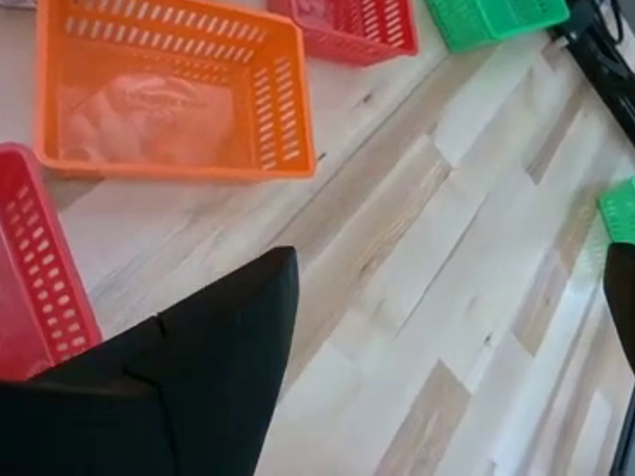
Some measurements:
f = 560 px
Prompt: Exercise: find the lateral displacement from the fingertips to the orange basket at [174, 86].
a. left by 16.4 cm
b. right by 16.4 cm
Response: a. left by 16.4 cm

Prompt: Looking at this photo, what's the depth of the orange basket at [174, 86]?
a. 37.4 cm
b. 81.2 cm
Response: a. 37.4 cm

